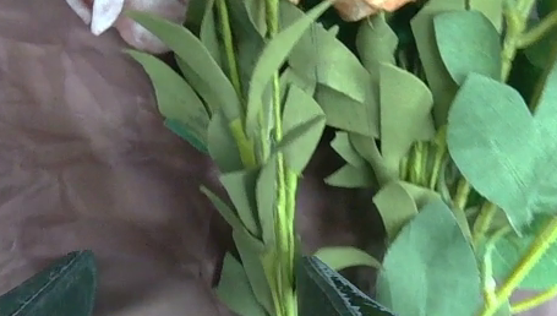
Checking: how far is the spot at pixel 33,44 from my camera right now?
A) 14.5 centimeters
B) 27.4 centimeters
A)

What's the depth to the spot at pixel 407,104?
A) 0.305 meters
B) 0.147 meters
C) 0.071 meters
B)

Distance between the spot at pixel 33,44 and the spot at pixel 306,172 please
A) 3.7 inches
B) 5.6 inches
A)

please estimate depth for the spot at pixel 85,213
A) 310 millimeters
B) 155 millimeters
B)

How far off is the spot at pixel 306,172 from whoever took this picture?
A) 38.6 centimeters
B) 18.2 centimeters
B)

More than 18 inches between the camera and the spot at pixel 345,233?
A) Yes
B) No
B)

